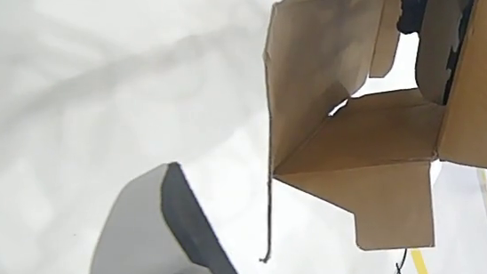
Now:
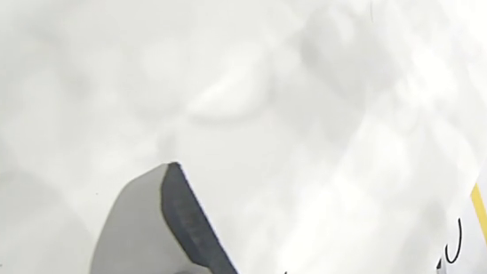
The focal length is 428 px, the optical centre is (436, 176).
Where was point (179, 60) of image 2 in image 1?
[196, 103]
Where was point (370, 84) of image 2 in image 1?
hidden
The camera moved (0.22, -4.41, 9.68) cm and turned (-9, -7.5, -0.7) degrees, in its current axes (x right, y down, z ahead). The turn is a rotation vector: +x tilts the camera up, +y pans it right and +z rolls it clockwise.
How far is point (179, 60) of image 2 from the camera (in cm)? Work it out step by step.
In image 1: (196, 103)
Lens distortion: too large to triangulate
Depth by eye ≈ 22.8 cm
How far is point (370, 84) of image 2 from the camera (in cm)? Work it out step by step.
In image 1: hidden, so can't triangulate
Depth by eye ≈ 39.4 cm
